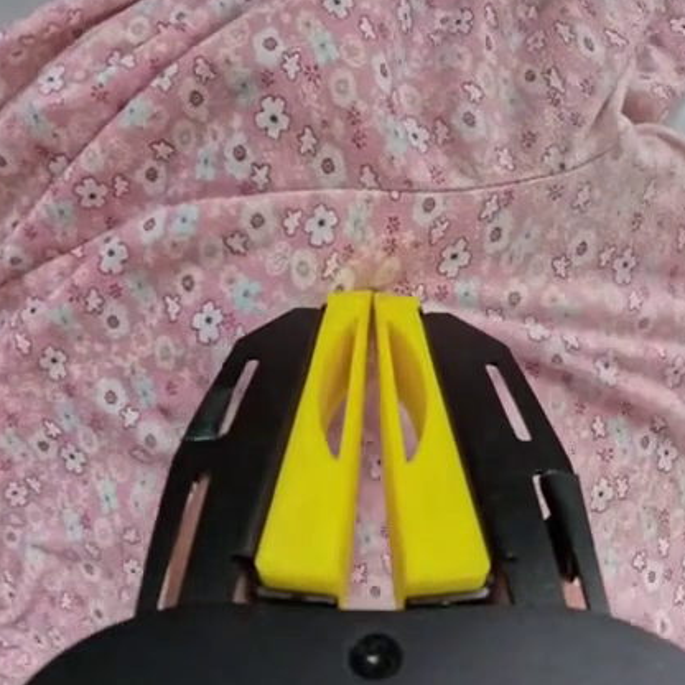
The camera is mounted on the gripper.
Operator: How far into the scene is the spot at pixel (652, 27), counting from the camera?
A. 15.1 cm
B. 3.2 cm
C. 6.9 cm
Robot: A. 15.1 cm
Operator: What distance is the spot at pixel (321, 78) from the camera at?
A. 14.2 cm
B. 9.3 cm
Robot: A. 14.2 cm
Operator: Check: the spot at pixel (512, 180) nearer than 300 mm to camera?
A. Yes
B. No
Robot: A. Yes
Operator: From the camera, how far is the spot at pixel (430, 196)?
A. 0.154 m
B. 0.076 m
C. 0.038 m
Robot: A. 0.154 m
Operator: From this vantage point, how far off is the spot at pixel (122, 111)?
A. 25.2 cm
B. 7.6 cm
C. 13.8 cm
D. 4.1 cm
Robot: C. 13.8 cm
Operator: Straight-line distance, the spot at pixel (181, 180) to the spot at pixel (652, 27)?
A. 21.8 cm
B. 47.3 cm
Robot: A. 21.8 cm
